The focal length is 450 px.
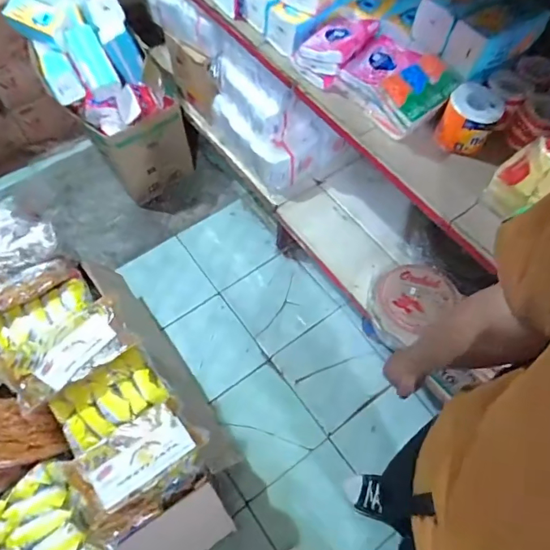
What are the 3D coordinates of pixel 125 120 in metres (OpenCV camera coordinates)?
(-0.457, -0.472, 1.359)

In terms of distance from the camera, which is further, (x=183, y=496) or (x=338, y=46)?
(x=183, y=496)

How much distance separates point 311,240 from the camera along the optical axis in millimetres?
1310

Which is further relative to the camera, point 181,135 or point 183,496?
point 181,135

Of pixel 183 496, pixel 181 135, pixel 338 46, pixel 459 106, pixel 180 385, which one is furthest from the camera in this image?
pixel 181 135

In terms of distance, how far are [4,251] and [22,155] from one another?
67.6 cm

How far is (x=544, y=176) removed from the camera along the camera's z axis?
29.13 inches

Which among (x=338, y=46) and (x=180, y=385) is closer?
(x=338, y=46)

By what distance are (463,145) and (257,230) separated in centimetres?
84.1

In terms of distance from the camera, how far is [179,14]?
3.962 ft

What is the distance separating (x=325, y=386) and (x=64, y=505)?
2.483 ft

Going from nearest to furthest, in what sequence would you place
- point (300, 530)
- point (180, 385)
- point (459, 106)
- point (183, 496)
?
point (459, 106) < point (183, 496) < point (300, 530) < point (180, 385)

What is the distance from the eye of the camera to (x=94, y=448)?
0.932 metres

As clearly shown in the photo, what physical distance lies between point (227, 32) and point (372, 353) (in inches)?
38.98

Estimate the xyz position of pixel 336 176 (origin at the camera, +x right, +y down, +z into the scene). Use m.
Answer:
(0.192, -0.306, 1.382)

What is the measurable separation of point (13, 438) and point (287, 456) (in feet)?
2.282

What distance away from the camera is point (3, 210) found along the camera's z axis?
1165mm

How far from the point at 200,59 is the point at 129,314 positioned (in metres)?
0.780

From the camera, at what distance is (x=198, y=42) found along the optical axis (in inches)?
48.42

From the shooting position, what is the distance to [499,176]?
2.489 ft

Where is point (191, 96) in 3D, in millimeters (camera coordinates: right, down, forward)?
(-268, -574, 1432)

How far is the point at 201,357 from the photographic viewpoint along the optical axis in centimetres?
137.8

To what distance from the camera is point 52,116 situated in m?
1.641
